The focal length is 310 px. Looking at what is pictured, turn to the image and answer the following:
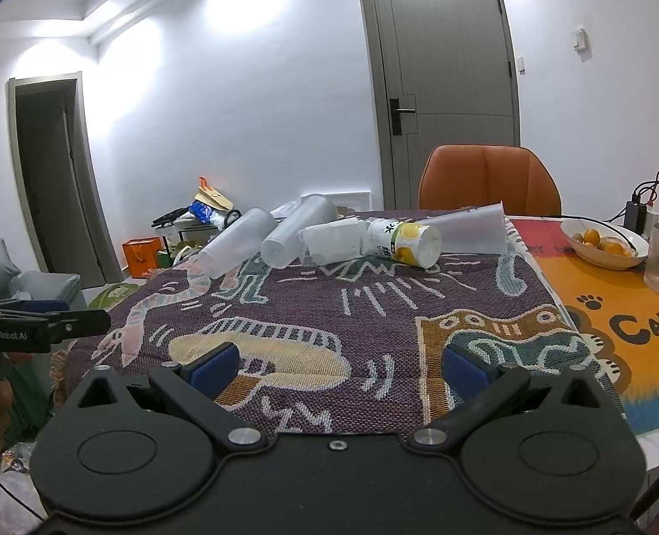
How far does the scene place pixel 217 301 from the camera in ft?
1.36

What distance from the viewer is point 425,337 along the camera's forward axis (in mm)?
297

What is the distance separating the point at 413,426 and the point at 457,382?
0.13m

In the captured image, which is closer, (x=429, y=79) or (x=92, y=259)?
(x=429, y=79)

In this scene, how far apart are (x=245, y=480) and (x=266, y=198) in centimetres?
208.3

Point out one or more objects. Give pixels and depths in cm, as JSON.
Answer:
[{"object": "lemon-label cup", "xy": [408, 241], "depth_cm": 41.7}]

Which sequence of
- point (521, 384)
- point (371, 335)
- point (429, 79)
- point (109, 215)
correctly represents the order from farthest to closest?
point (109, 215)
point (429, 79)
point (371, 335)
point (521, 384)

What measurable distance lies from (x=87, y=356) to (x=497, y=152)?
1112mm

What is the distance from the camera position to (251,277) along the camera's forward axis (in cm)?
47.5

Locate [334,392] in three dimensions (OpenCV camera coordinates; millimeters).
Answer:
(4, 104, 251)

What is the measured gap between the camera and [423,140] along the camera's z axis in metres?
1.67

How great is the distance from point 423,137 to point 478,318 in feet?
5.33

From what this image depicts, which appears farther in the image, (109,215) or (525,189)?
(109,215)

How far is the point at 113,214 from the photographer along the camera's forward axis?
232.5cm

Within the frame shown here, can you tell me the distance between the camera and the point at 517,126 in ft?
4.86

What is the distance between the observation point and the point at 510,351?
0.822 ft

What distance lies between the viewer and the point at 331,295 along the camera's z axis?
1.339 feet

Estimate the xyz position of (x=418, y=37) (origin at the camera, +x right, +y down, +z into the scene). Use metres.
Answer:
(0.500, -1.320, 1.404)
